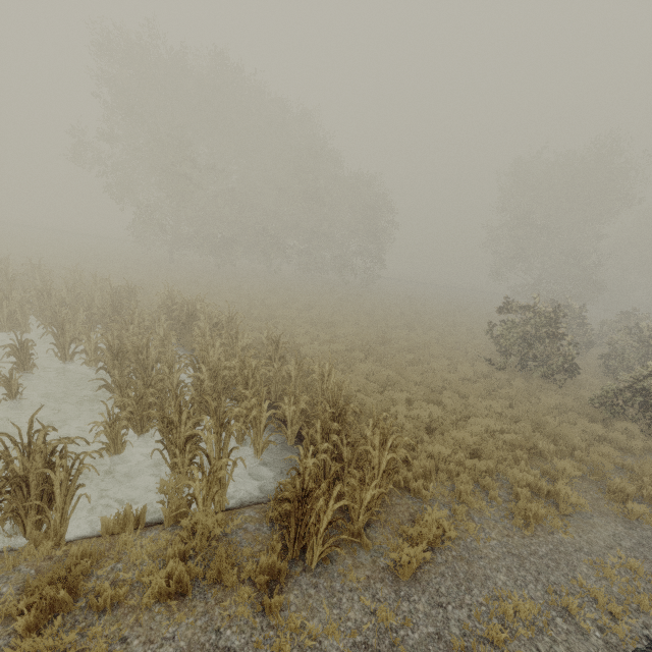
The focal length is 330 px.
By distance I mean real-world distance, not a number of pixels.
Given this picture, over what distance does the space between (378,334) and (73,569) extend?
1602cm

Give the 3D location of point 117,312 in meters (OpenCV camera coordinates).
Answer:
(-7.91, -0.52, 12.38)

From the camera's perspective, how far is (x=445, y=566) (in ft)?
17.0

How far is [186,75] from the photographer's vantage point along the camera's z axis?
962 inches

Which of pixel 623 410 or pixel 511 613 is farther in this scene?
pixel 623 410

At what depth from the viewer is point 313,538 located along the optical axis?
4293mm

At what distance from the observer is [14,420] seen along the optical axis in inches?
312

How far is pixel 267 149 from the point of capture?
100ft

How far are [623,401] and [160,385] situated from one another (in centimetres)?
1566

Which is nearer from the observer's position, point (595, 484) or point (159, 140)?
point (595, 484)

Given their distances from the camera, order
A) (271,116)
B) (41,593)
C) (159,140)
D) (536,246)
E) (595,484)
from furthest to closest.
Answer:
1. (536,246)
2. (271,116)
3. (159,140)
4. (595,484)
5. (41,593)

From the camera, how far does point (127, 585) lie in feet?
13.8

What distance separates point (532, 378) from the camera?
1498 cm

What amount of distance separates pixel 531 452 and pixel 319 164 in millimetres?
29808

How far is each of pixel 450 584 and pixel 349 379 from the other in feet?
23.1

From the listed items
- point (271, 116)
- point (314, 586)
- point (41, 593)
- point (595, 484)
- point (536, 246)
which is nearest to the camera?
point (41, 593)

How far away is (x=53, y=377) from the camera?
32.4 ft

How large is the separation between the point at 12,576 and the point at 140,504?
1.98 meters

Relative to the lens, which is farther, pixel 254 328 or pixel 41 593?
pixel 254 328
